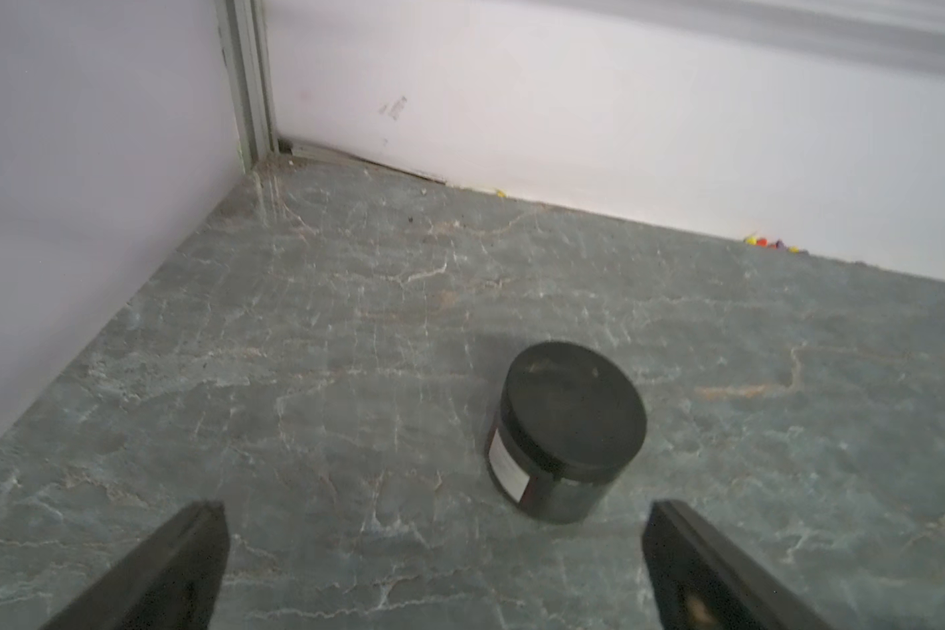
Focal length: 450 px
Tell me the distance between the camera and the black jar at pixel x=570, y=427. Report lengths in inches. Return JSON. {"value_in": 8.2}
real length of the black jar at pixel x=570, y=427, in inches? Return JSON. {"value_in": 3.3}
